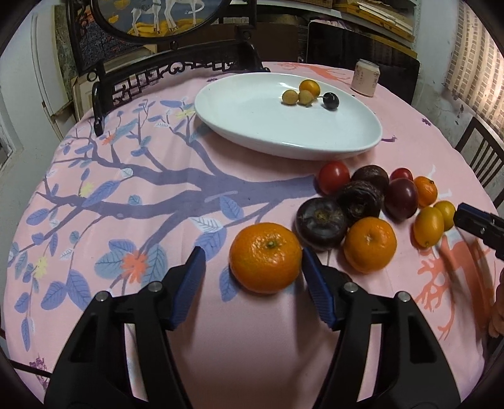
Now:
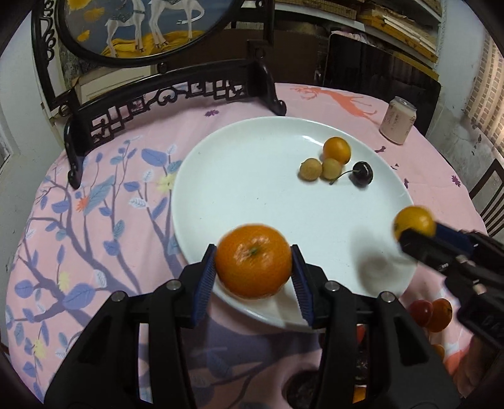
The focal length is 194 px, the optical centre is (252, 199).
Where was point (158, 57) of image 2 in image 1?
[171, 37]
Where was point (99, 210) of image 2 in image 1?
[126, 136]
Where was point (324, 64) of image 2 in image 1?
[305, 51]
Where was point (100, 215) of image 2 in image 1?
[128, 139]
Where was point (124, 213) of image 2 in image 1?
[150, 132]
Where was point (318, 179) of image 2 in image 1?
[296, 104]
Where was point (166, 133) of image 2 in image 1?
[178, 92]
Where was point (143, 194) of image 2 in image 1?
[165, 120]
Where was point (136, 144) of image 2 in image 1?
[154, 99]
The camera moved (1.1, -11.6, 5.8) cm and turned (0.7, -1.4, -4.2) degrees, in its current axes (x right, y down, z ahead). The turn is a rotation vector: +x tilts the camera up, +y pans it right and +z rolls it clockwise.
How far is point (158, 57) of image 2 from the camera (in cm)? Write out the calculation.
Match in image 1: (171, 37)
Lens distortion: too large to triangulate
Estimated depth ≈ 20.9 cm
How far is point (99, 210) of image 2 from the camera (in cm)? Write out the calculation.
Match in image 1: (126, 136)
Lens distortion: too large to triangulate
Estimated depth ≈ 18.1 cm
